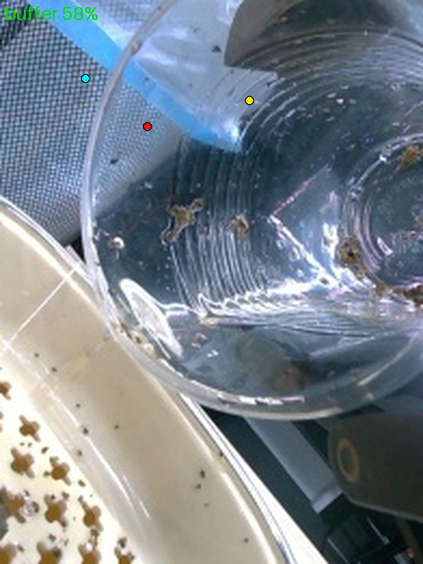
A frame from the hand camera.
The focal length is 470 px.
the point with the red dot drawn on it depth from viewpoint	0.11m.
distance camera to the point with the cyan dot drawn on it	0.29m.
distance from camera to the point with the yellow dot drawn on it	0.11m.
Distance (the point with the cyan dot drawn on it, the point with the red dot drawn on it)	0.22m.
